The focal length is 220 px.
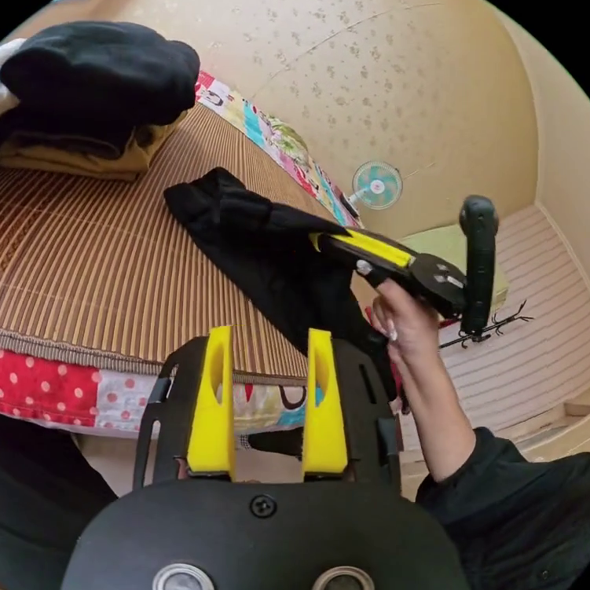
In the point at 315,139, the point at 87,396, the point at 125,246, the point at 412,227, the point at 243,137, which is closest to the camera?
the point at 87,396

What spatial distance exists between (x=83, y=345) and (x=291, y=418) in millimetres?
276

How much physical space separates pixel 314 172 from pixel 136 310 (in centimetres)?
130.2

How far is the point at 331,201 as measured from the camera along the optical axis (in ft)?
3.893

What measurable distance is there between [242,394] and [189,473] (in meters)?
0.193

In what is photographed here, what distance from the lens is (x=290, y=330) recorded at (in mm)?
332

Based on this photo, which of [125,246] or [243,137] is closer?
[125,246]

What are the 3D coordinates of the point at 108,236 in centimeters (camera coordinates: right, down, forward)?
(-19.6, -7.3, 18.5)

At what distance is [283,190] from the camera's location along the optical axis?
0.652 metres

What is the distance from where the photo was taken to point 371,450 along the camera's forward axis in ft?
0.195

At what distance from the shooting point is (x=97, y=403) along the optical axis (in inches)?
4.89

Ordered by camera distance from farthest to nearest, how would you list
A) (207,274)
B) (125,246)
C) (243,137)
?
(243,137) > (207,274) > (125,246)

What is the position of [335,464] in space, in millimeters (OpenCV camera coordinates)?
(14, 51, 55)

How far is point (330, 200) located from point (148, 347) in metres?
1.182

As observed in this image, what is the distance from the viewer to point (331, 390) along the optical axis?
8.1cm

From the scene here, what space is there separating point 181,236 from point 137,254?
2.94 inches

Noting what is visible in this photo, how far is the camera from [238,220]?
0.823 feet

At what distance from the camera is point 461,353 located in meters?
1.775

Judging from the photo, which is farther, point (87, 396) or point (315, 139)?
point (315, 139)

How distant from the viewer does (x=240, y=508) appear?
0.117 ft

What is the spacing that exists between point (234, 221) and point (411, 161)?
1741 millimetres

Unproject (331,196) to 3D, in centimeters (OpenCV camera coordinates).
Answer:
(21.8, -57.4, 124.7)

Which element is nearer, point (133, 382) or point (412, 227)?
point (133, 382)
